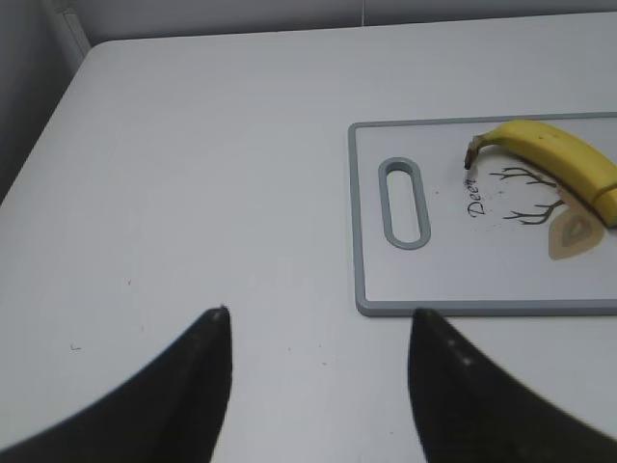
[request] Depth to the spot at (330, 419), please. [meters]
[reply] 0.323
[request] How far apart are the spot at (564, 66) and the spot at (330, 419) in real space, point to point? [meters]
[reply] 0.484
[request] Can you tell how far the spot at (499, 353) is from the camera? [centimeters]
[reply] 34.6
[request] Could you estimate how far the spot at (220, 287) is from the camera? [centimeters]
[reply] 39.6
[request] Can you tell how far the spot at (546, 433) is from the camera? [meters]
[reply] 0.068
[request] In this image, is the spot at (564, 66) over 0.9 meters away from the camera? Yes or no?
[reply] No.
